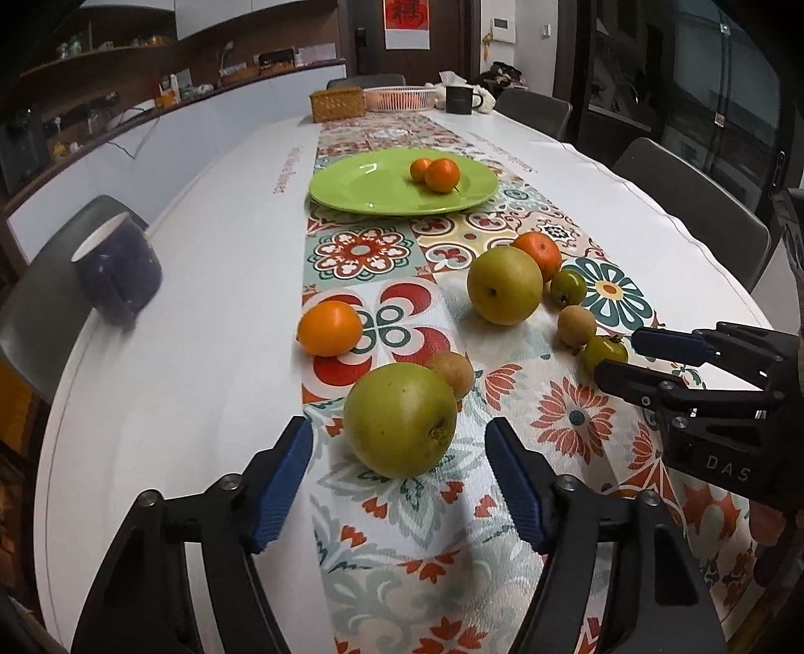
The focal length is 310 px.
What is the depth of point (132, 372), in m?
0.181
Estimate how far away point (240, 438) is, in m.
0.151
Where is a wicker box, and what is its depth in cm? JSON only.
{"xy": [337, 103], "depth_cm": 69.2}
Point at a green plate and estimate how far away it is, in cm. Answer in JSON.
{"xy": [352, 196], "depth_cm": 31.5}
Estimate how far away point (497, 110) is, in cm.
82.6
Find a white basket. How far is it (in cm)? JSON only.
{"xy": [400, 98], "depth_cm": 74.0}
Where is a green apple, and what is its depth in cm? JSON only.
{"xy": [401, 420], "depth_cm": 11.1}
